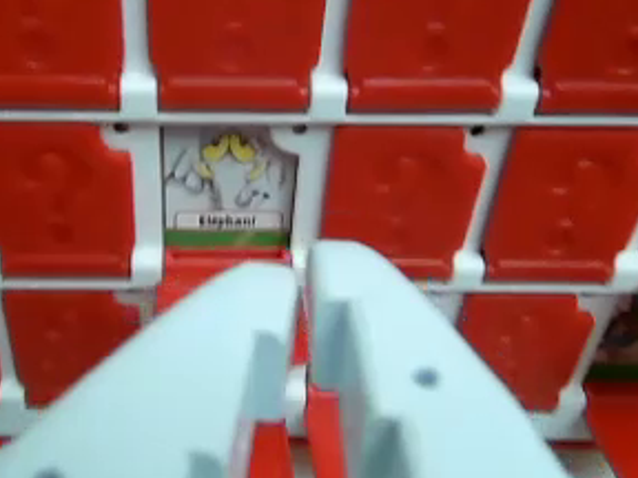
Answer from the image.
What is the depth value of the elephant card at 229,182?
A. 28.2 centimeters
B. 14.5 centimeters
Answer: B. 14.5 centimeters
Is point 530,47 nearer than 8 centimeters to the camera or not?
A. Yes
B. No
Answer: B. No
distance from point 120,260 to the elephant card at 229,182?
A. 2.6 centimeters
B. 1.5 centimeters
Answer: A. 2.6 centimeters
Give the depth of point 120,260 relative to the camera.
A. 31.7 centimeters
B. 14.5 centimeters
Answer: B. 14.5 centimeters
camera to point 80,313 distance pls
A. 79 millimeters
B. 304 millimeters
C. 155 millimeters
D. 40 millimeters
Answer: C. 155 millimeters
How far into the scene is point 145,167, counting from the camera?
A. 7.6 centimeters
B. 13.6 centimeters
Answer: B. 13.6 centimeters
